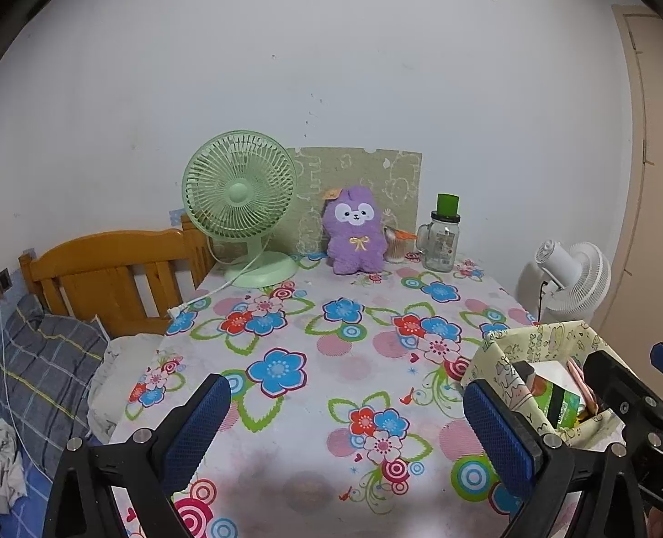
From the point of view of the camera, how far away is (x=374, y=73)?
22.91 inches

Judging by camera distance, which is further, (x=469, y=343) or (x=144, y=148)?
(x=144, y=148)

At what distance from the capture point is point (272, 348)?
40.7cm

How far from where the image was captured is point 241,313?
0.495m

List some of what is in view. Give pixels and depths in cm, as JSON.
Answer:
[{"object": "floral table", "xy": [324, 343], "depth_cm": 41.6}, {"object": "green desk fan", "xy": [241, 206], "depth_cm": 47.4}, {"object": "green lid", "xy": [447, 206], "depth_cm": 60.2}, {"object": "purple plush toy", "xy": [354, 230], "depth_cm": 62.7}]

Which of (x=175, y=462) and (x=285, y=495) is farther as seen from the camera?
(x=285, y=495)

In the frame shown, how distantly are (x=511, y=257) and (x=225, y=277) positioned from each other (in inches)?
34.31

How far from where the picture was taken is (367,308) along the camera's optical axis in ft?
1.651

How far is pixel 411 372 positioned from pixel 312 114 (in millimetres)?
610

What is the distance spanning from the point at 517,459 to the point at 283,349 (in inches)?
14.88

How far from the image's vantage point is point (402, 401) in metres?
0.307

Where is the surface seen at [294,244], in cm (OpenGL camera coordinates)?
(-10.0, 6.7, -75.4)

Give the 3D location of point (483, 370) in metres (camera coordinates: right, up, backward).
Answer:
(0.167, -0.109, -0.262)

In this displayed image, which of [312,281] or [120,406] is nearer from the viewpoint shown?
[120,406]

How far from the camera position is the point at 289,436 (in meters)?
0.266

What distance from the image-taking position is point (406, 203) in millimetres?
731

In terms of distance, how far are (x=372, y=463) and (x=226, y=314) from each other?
36.9 cm

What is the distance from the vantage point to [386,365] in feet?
1.214
